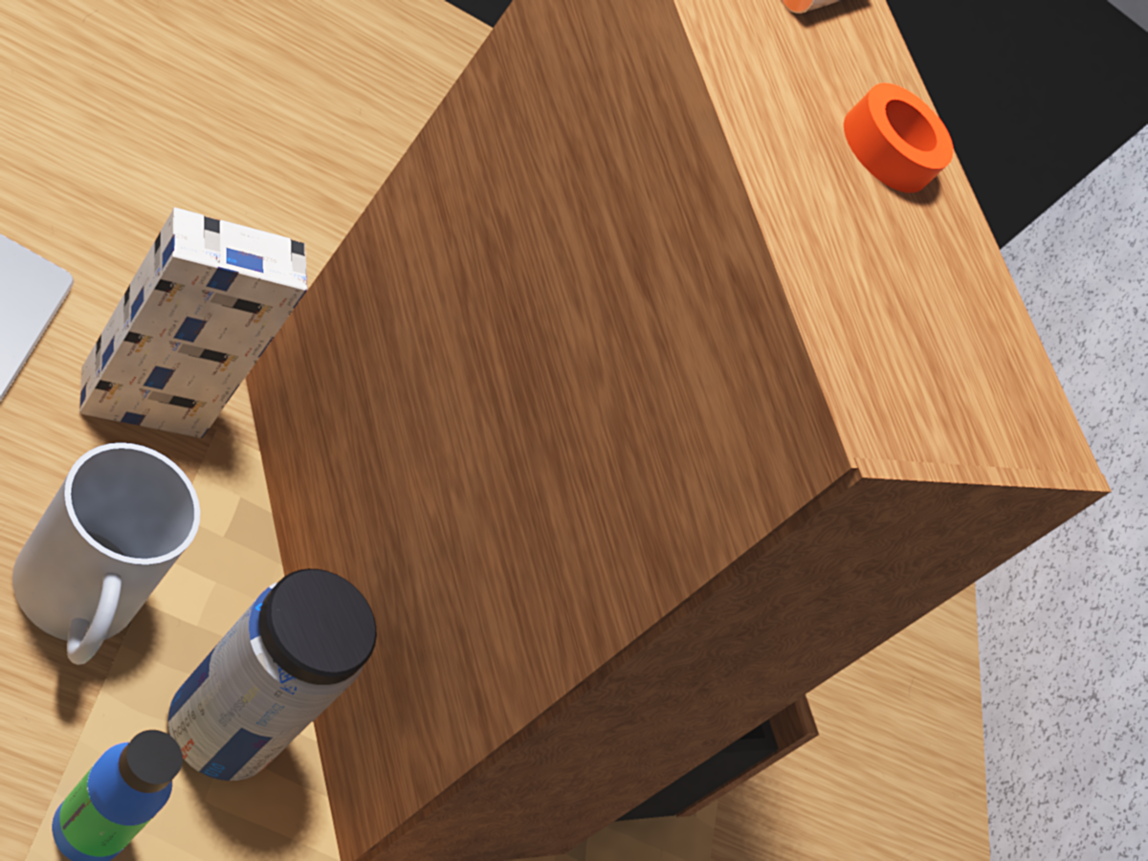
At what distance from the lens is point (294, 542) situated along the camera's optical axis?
3.556 ft

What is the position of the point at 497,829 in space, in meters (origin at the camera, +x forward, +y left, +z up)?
(0.997, 0.046, -0.240)

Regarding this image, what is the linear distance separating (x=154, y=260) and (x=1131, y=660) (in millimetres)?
775

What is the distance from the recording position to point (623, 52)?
814mm

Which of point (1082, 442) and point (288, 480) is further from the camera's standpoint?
point (288, 480)

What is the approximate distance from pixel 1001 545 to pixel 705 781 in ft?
1.208

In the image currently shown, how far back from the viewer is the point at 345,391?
3.399 feet

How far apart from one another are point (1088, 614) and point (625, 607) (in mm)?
665

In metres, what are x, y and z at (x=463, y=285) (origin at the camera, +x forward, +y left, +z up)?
(0.926, 0.062, 0.081)

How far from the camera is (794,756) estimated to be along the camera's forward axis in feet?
4.104

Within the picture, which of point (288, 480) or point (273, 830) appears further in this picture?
point (288, 480)

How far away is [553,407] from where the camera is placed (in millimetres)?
846

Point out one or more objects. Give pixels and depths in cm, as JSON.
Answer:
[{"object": "jar", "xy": [273, 673], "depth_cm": 89.5}]

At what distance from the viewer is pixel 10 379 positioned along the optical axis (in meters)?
1.049

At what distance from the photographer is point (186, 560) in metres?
1.060

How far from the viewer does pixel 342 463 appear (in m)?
1.034

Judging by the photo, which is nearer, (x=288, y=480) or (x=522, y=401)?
(x=522, y=401)

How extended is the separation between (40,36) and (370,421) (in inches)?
17.87
